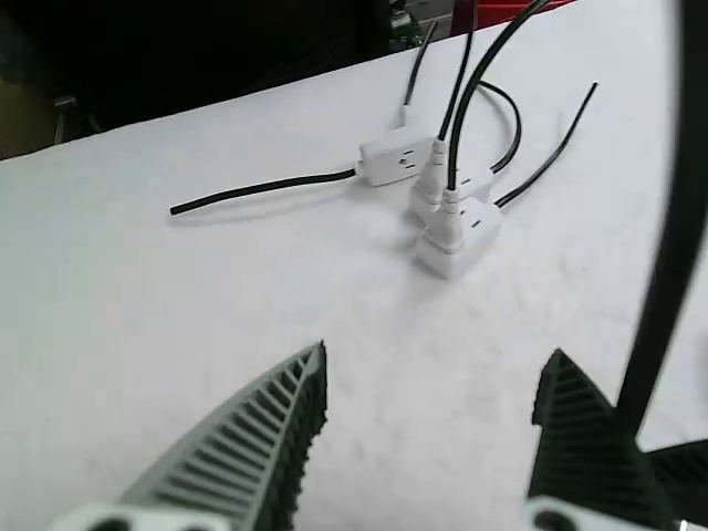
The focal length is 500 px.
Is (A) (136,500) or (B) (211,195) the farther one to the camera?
(B) (211,195)

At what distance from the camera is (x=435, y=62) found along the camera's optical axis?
346 millimetres

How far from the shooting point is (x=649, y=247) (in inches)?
10.30

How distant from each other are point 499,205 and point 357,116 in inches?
4.26

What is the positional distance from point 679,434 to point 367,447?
0.438 ft

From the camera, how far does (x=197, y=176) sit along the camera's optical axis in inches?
12.29

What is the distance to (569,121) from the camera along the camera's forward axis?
0.310m

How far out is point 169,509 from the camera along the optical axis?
0.263 ft

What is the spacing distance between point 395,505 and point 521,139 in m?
0.216

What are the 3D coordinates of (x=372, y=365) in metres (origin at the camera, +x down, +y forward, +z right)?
(0.051, 0.242, 0.014)

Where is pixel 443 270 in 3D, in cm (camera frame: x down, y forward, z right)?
(0.6, 26.4, 5.3)

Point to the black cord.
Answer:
(680, 221)

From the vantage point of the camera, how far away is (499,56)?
1.129 feet

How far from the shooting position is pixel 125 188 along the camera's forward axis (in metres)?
0.313

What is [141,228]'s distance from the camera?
0.296 meters

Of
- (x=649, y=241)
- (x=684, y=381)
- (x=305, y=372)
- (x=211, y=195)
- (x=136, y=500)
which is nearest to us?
(x=136, y=500)

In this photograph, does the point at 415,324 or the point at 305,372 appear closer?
the point at 305,372

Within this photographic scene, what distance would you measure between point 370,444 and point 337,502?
2.7 centimetres
